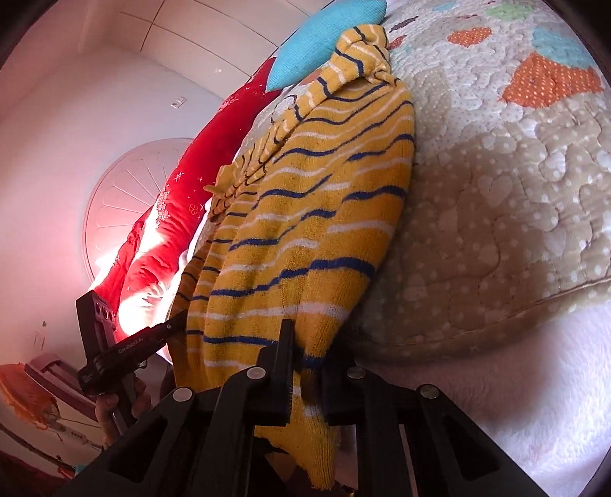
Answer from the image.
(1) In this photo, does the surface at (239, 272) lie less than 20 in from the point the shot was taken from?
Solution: Yes.
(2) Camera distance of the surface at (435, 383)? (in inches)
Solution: 2.8 in.
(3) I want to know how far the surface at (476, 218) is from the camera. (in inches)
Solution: 3.2 in.
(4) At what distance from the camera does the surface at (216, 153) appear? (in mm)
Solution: 727 mm.
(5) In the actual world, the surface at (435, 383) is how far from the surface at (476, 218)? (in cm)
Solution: 6.9 cm.
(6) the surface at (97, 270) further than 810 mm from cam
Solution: Yes.
